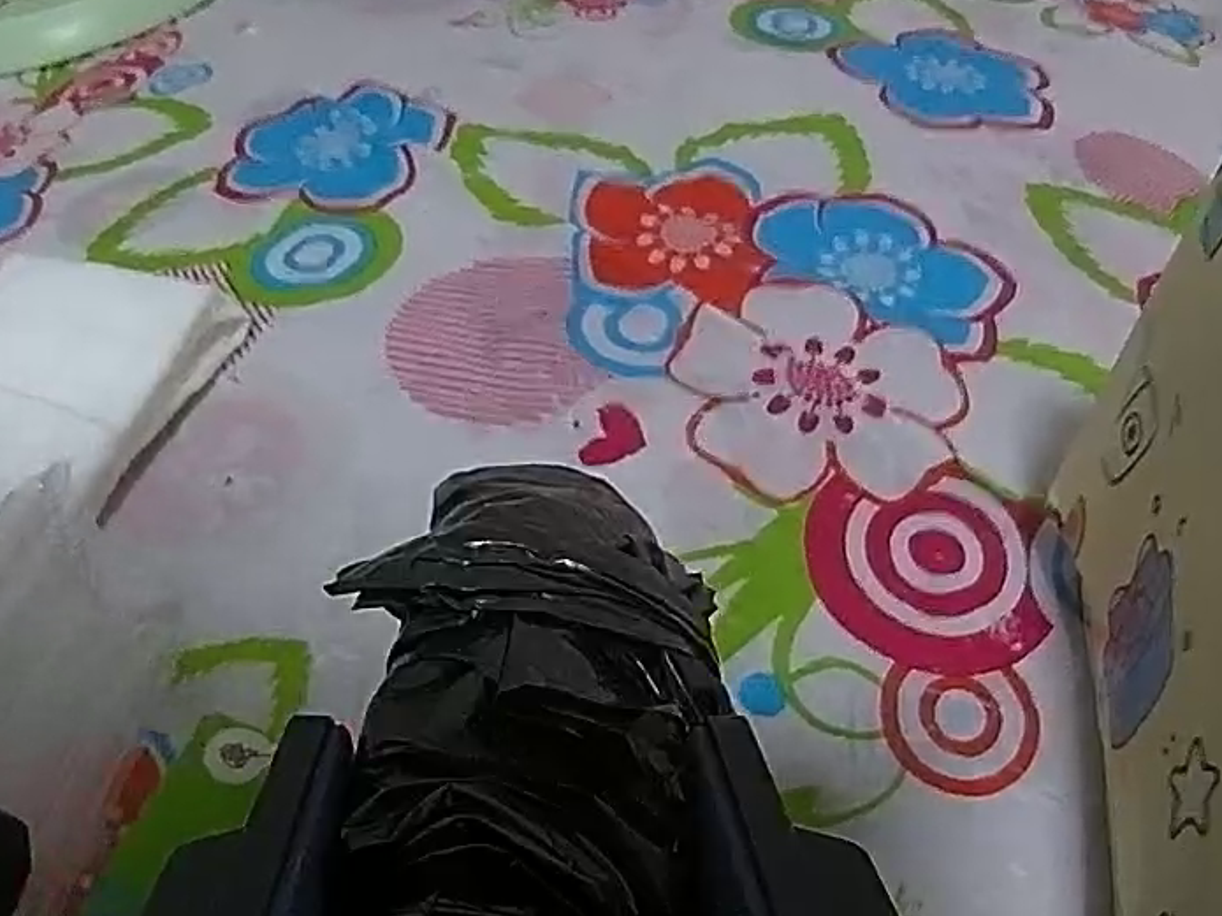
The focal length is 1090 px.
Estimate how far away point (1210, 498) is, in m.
0.128
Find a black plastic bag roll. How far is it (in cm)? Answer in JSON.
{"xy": [519, 869], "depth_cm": 9.8}
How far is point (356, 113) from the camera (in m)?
0.355
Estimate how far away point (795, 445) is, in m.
0.229
